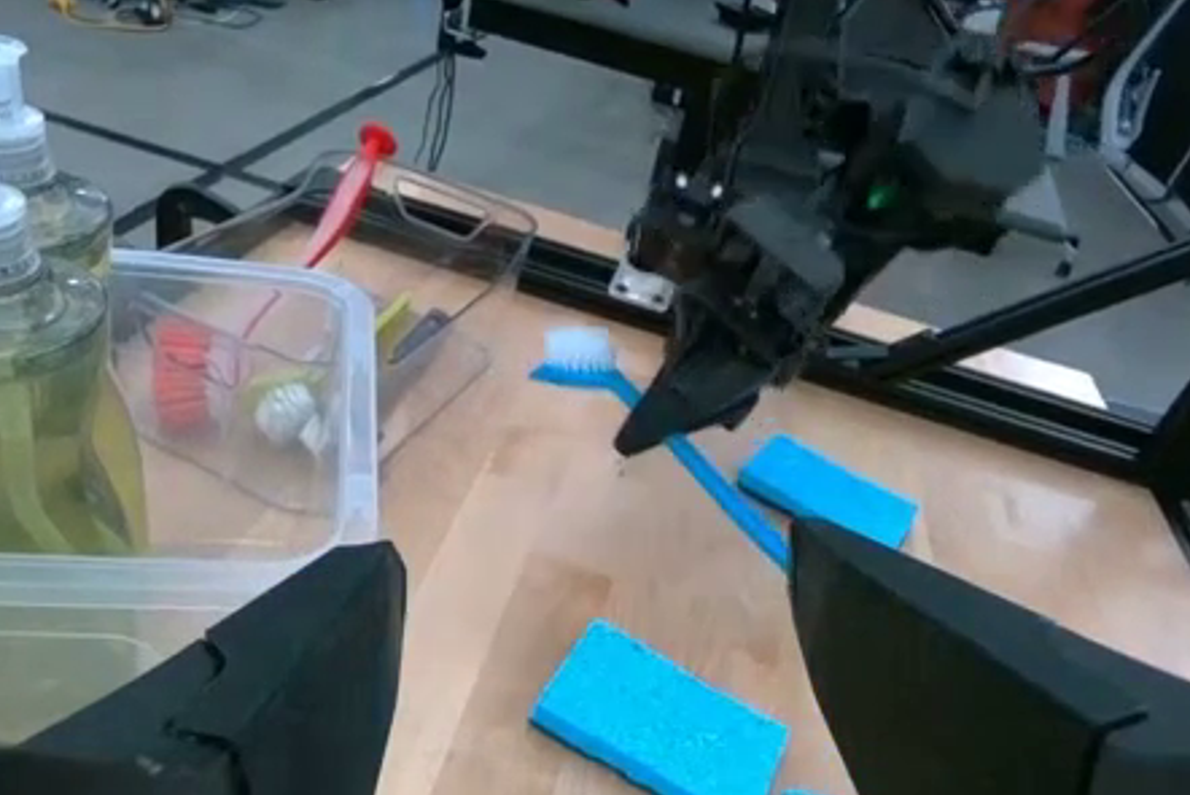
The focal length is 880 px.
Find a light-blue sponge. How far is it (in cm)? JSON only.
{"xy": [628, 710], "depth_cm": 38.9}
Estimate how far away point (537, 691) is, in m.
0.409
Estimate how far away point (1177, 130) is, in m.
3.485
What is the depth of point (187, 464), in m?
0.485
